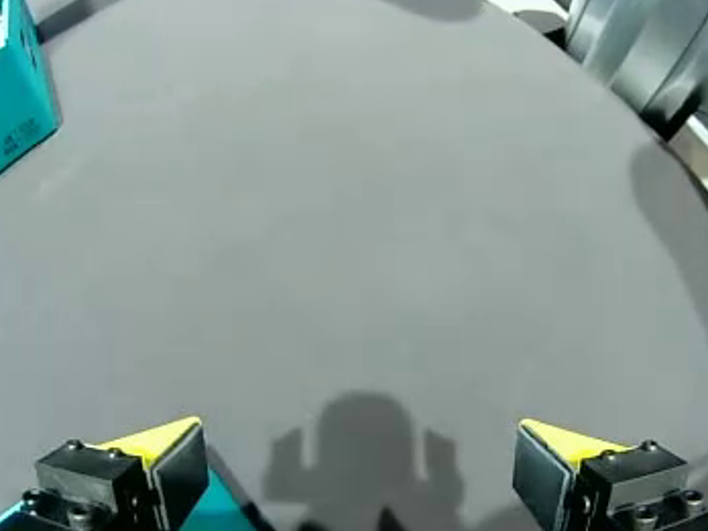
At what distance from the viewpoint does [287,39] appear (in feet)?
1.535

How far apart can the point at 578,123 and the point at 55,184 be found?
0.584 m

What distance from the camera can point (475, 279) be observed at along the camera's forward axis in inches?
13.57

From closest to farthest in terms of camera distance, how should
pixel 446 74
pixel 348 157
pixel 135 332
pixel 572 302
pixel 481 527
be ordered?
1. pixel 481 527
2. pixel 135 332
3. pixel 572 302
4. pixel 348 157
5. pixel 446 74

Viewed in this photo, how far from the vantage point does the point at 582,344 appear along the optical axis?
323 mm

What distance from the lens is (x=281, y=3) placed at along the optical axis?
0.505 meters

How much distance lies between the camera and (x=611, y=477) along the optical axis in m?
0.062

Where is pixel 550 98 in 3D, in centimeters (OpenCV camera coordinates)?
(23.1, -20.1, 44.8)

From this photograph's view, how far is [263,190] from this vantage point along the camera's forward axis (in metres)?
0.372

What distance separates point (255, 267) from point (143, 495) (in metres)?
0.276

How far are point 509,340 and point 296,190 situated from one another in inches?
8.70

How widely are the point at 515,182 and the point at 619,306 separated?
15.5cm

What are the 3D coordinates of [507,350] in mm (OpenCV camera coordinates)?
(121, 67, 320)

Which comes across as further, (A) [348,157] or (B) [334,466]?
(A) [348,157]

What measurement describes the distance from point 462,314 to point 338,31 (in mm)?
375

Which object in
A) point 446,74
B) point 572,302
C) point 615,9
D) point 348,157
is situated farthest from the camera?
point 615,9

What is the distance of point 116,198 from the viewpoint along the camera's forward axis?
0.363 meters

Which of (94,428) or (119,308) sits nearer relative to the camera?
(94,428)

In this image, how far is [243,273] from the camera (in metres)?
0.338

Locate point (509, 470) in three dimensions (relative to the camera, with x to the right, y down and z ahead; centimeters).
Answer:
(11.4, 15.3, 27.9)

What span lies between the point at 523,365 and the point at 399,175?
198 millimetres

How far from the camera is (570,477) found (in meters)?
0.075
